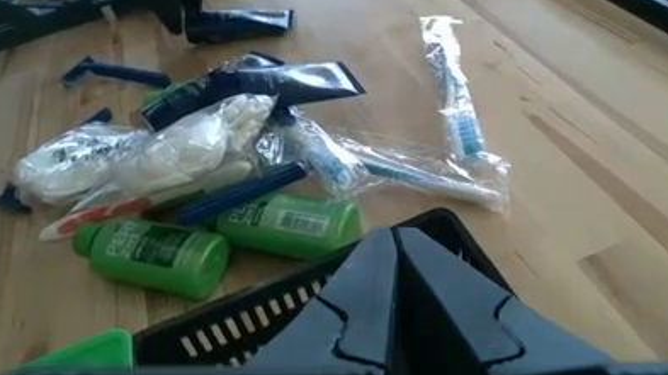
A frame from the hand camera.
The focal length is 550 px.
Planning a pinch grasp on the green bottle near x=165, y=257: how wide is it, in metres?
Best guess: 0.035 m.
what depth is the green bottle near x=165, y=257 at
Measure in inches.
Roughly 12.0 in.
